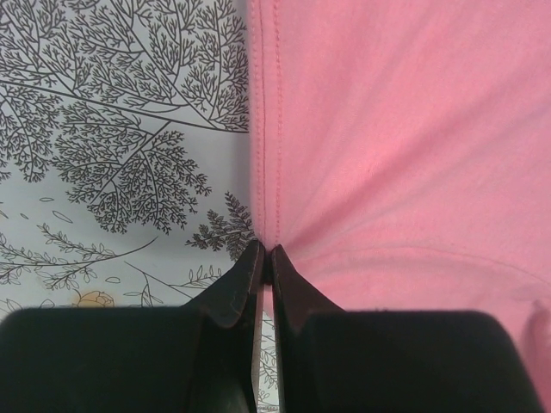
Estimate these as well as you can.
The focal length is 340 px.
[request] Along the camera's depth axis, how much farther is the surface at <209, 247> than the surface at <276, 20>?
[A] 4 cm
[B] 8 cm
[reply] [A]
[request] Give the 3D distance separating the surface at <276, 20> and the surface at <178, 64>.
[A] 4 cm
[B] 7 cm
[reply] [A]
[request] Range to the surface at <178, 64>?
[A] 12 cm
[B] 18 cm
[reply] [A]
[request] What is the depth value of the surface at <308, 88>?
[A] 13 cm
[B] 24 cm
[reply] [A]
